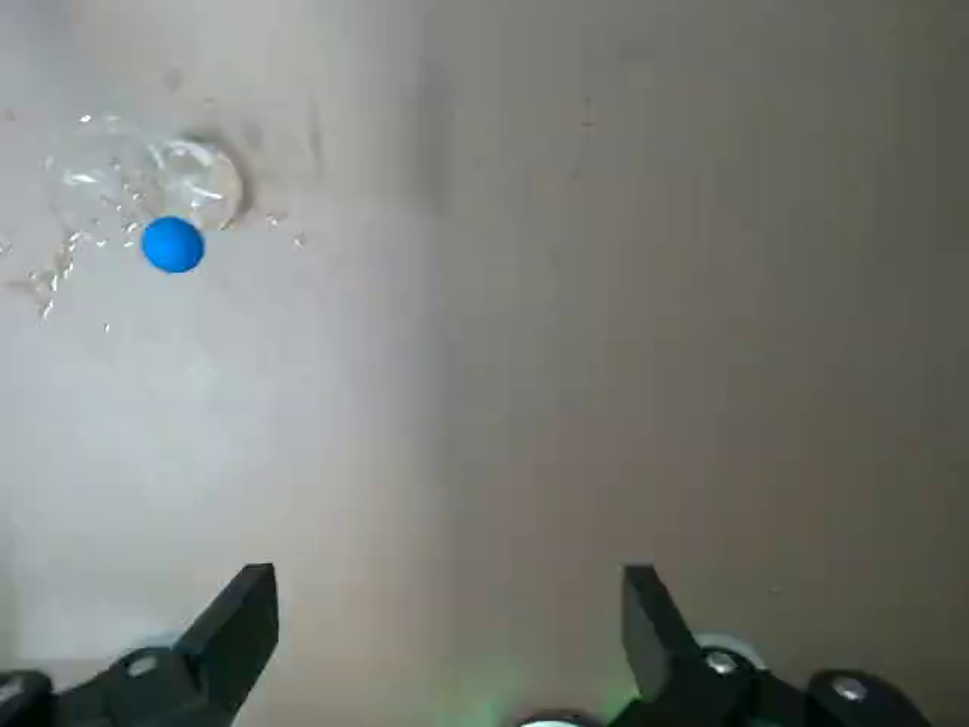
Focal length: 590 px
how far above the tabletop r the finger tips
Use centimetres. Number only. 40.2
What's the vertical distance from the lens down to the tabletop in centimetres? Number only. 54.0
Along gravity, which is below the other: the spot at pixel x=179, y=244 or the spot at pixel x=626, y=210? spot at pixel x=626, y=210
